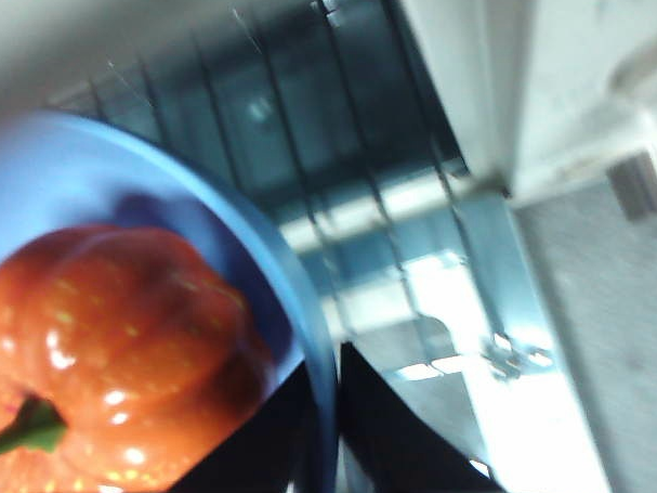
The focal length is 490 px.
[request] How far is the spot at [474, 139] from where the picture was taken? Tell me briefly.
[reply] 12 centimetres.
[request] Is the spot at [29, 12] nearer the camera than the spot at [51, 439] is?
[reply] No
[request] Work out how far the bowl wall at [193, 218] is from the camera's viewpoint. Tell me briefly.
[reply] Looks like 12 centimetres.
[request] the depth at the spot at [116, 29]? Tell me briefly.
[reply] 15 centimetres, roughly.
[request] Less than 40 centimetres between the lens and the spot at [394, 88]?
[reply] Yes
